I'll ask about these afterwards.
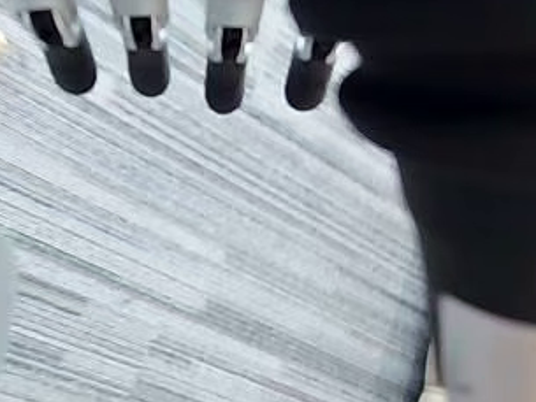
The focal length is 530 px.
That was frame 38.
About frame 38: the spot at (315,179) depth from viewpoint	69.2 cm
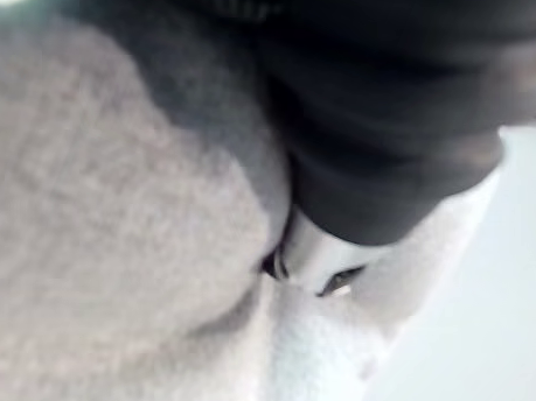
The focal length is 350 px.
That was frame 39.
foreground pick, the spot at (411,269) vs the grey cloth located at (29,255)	the grey cloth located at (29,255)
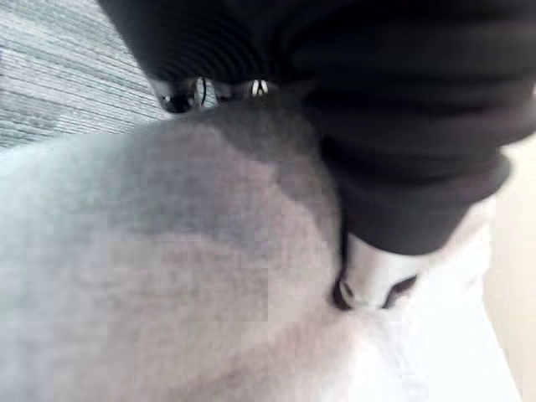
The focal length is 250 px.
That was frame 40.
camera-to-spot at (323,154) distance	6.6 cm
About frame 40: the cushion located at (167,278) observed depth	5.7 cm
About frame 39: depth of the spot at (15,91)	4.8 cm
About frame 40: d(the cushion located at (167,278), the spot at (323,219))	4.3 cm
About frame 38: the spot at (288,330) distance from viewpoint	65.3 cm
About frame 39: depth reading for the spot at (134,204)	5.9 cm
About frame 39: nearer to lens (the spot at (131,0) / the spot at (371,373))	the spot at (131,0)
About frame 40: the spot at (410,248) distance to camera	6.7 cm
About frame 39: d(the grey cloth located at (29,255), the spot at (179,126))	3.2 cm
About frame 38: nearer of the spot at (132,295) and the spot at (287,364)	the spot at (132,295)
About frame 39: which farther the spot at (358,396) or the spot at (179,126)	the spot at (358,396)
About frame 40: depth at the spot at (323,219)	7.3 cm
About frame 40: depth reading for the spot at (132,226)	5.4 cm
